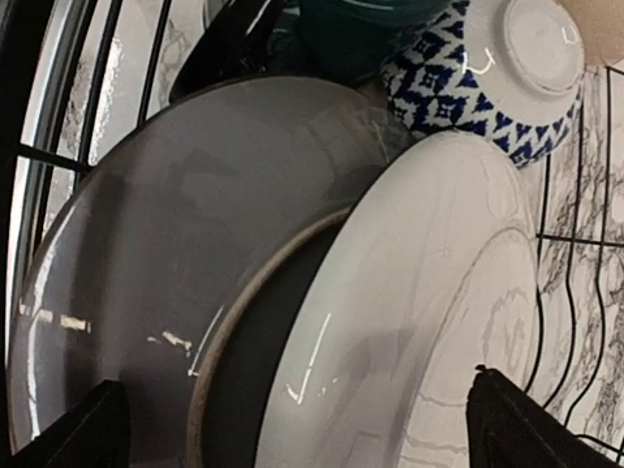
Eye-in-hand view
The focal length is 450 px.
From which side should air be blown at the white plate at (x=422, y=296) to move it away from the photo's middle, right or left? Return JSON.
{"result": "left"}

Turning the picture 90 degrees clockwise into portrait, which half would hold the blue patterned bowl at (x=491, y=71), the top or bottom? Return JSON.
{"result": "bottom"}

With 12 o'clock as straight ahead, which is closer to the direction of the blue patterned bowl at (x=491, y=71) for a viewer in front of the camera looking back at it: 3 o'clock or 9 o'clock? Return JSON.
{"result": "9 o'clock"}

